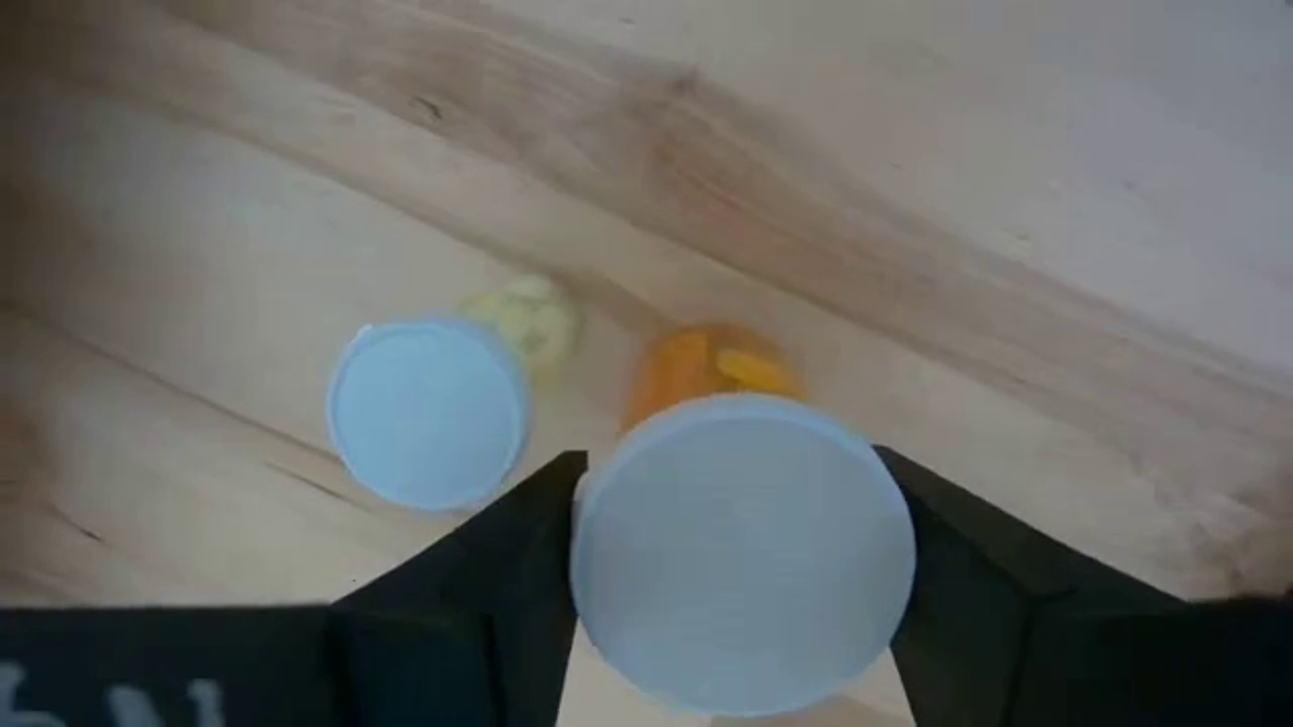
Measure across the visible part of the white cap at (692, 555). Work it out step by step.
Real size ≈ 4.2 cm
Edges: (572, 555), (914, 555)
Apparent size = 914 - 572 = 342 px
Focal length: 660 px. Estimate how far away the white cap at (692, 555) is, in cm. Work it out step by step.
Distance from the camera = focal length × real size / apparent size = 660 × 4.2 / 342 = 8.1 cm
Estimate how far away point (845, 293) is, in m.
0.136
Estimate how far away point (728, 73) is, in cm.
12.5
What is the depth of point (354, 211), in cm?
13.5
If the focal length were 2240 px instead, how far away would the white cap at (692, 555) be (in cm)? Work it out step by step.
Distance from the camera = focal length × real size / apparent size = 2240 × 4.2 / 342 = 27.5 cm
